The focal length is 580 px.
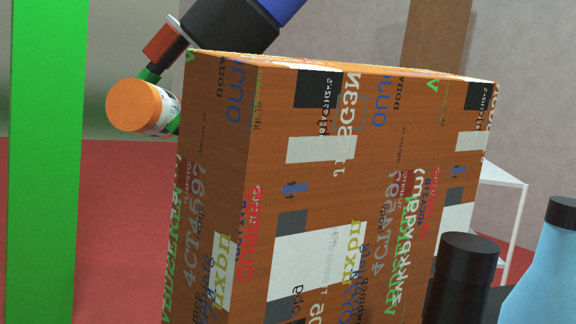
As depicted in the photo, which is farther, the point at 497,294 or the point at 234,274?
the point at 497,294

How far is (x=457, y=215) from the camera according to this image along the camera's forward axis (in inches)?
14.93

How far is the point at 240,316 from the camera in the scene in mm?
272

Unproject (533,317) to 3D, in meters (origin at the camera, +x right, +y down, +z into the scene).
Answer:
(0.179, 0.114, 0.424)

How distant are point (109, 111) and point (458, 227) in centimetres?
32.0

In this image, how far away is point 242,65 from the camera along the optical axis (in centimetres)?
24.9

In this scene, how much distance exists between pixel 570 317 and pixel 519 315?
0.112ft

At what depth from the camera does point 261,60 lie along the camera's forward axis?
10.58 inches

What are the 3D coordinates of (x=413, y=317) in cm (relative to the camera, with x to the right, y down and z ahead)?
(8.1, 10.0, 37.6)

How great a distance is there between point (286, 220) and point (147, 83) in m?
0.295

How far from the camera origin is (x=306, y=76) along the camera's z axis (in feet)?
0.855

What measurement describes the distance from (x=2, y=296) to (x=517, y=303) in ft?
6.615

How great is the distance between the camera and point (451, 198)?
1.211 feet

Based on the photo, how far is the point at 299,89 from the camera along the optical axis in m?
0.259

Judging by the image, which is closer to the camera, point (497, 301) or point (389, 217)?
point (389, 217)

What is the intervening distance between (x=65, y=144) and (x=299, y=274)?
1564 mm

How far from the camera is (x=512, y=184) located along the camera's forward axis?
128.3 cm

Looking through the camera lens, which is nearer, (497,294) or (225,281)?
(225,281)

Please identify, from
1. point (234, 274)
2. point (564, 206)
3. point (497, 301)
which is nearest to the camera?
point (234, 274)

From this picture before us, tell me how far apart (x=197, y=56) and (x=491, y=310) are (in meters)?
0.637

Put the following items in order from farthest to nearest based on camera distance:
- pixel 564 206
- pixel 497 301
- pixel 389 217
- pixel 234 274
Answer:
1. pixel 497 301
2. pixel 564 206
3. pixel 389 217
4. pixel 234 274

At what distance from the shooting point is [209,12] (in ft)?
1.706

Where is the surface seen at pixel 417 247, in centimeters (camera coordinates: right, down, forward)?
(8.0, 5.2, 35.8)
